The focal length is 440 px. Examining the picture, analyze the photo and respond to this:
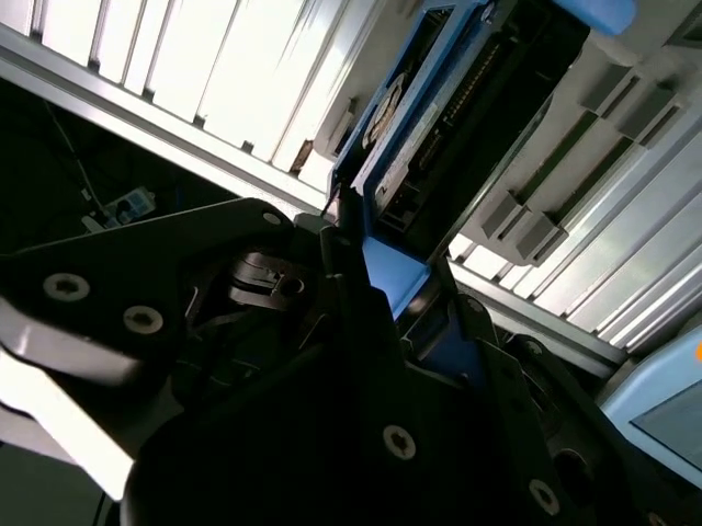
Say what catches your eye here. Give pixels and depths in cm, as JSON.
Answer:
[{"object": "disk", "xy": [439, 132], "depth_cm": 12.1}]

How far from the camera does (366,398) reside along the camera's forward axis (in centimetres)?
6.9

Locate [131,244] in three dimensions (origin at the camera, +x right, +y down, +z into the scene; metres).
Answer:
(-0.040, -0.003, 0.080)

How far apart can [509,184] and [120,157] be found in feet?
3.82

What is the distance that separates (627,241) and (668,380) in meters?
0.14

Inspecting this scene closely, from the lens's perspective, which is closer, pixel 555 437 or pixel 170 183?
pixel 555 437

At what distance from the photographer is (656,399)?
0.40 meters

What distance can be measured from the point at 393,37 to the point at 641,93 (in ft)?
0.57

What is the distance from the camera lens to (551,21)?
10.7 cm

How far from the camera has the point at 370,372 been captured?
7.4cm

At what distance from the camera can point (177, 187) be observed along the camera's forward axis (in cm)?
122.9

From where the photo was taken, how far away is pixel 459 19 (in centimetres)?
12.7

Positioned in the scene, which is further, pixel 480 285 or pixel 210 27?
pixel 480 285

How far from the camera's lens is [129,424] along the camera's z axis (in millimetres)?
63

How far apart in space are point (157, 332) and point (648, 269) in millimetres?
422

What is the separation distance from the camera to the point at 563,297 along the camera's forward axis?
1.287 ft

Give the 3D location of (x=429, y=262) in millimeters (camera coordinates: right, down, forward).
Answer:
(23, 0, 127)

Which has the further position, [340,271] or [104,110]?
[104,110]
